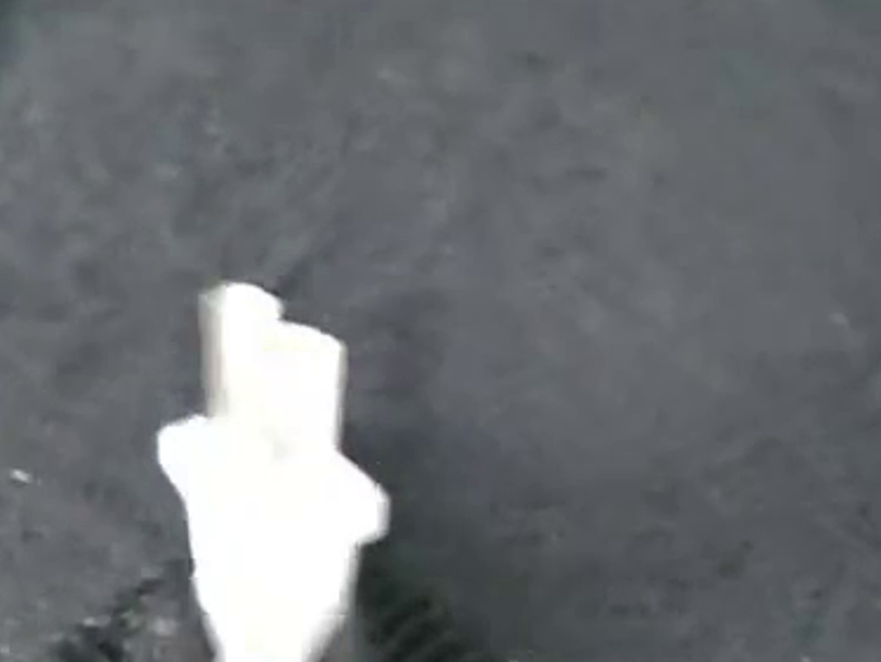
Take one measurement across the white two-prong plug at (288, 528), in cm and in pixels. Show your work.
True span ≈ 2.1 cm
Endpoints: (189, 546), (389, 511)
Apparent span = √((389 − 189)² + (546 − 511)²) = 203 px
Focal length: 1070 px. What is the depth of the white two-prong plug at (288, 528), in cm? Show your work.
Distance from the camera = focal length × true span ÷ apparent span = 1070 × 2.1 ÷ 203 = 11.1 cm
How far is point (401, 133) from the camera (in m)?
0.098
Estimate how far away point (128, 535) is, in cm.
11.7
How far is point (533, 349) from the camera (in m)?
0.107
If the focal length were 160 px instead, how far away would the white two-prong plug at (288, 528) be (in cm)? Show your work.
Distance from the camera = focal length × true span ÷ apparent span = 160 × 2.1 ÷ 203 = 1.7 cm
